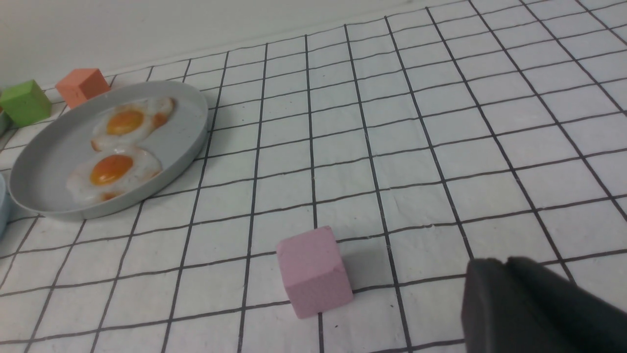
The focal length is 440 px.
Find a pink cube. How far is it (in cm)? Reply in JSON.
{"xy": [314, 276], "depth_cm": 24.2}
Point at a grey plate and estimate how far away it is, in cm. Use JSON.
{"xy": [57, 150], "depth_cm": 44.6}
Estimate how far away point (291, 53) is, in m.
0.50
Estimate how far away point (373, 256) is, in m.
0.29
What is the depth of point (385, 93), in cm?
41.1
